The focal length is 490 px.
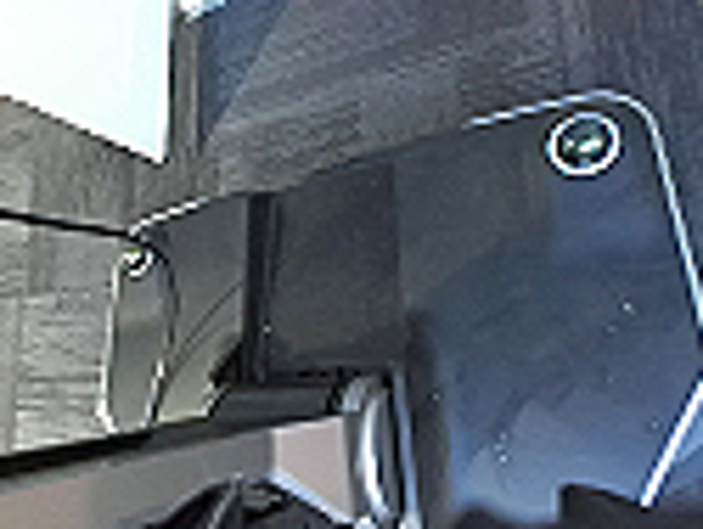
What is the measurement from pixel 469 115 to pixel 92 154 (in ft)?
2.854

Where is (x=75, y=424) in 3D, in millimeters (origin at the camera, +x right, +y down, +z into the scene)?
(-598, 348, 1020)

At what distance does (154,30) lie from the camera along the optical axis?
93.8 centimetres

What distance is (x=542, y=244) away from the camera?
43.1cm

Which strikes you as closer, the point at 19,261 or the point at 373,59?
the point at 373,59

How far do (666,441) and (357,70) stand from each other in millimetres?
716

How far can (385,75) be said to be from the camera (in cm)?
84.2

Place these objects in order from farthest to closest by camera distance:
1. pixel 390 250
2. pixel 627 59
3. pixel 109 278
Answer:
1. pixel 109 278
2. pixel 627 59
3. pixel 390 250

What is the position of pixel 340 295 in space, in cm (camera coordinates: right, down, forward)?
(-1.3, 3.4, 53.4)

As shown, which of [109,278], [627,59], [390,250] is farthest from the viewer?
[109,278]

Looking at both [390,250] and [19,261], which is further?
[19,261]

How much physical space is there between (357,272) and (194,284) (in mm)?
210

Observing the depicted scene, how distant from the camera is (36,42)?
0.712 metres

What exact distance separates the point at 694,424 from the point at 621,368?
0.058m

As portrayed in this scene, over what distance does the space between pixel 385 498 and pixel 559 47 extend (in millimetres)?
667

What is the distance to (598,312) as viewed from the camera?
1.313ft

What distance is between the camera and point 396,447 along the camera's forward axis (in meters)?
0.419

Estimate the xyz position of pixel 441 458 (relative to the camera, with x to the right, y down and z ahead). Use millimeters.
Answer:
(76, 166, 424)

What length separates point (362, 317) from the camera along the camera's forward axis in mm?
512

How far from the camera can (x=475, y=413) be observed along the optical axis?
422 millimetres

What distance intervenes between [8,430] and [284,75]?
1.029 m

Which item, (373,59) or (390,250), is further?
(373,59)

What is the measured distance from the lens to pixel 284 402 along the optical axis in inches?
16.11
